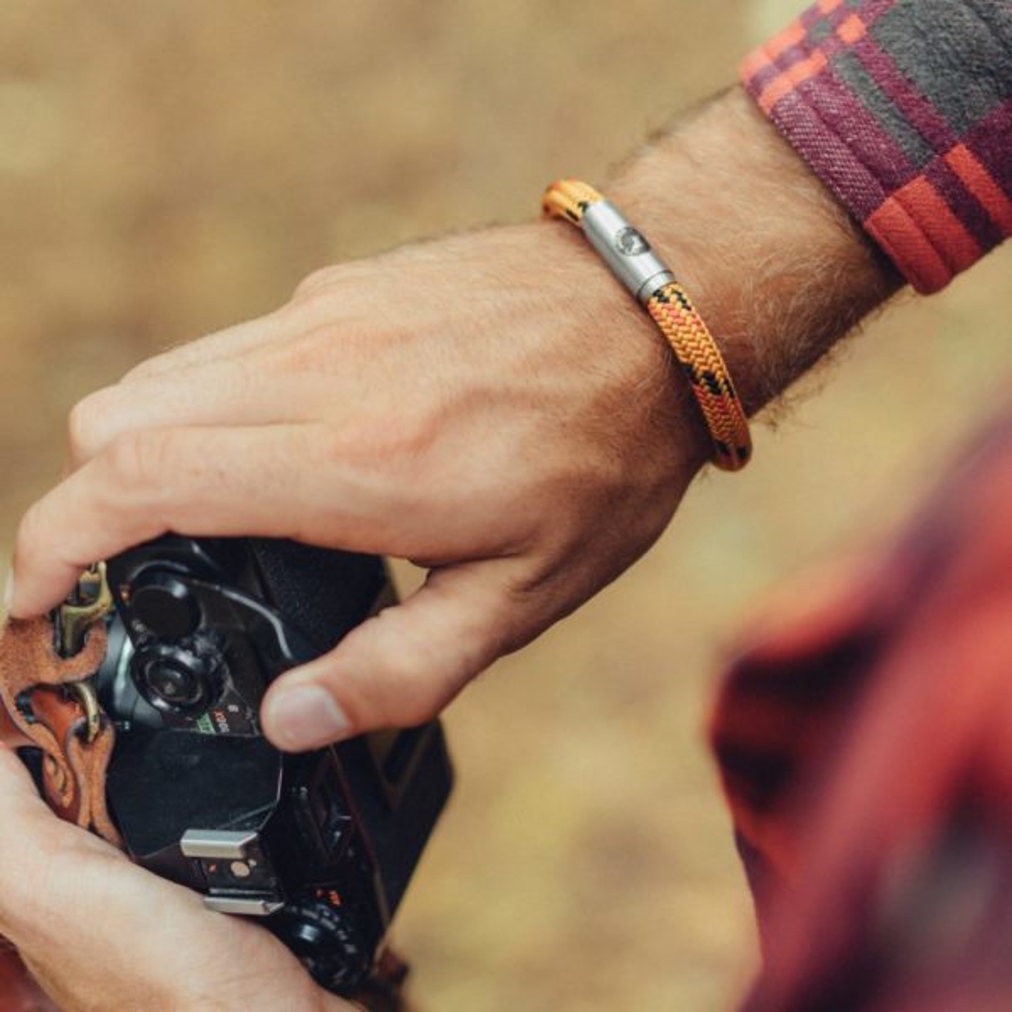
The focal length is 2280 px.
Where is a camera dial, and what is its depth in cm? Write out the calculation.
Location: (324, 942)
Opposite edges: (289, 904), (361, 979)
Size in pixels = sqrt((361 - 289)^2 + (979 - 904)^2) = 104 px
Physical size: about 2.5 cm
Distance from the camera = focal length * physical size / size in pixels = 2280 * 2.5 / 104 = 54.8 cm
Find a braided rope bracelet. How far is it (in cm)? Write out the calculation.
Location: (663, 314)
Opposite edges: (572, 179), (751, 452)
Size in pixels = sqrt((751 - 572)^2 + (452 - 179)^2) = 326 px
Physical size: about 7.4 cm
Distance from the camera = focal length * physical size / size in pixels = 2280 * 7.4 / 326 = 51.8 cm
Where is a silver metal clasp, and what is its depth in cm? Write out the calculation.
Location: (624, 250)
Opposite edges: (589, 206), (656, 289)
Size in pixels = sqrt((656 - 589)^2 + (289 - 206)^2) = 107 px
Physical size: about 2.4 cm
Distance from the camera = focal length * physical size / size in pixels = 2280 * 2.4 / 107 = 51.1 cm
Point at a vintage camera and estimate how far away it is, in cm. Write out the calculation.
Location: (231, 773)
Opposite edges: (167, 537), (363, 979)
Size in pixels = sqrt((363 - 167)^2 + (979 - 537)^2) = 484 px
Physical size: about 11.0 cm
Distance from the camera = focal length * physical size / size in pixels = 2280 * 11.0 / 484 = 51.8 cm
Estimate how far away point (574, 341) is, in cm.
51.5
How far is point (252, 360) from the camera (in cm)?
49.0
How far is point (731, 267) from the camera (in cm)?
53.3
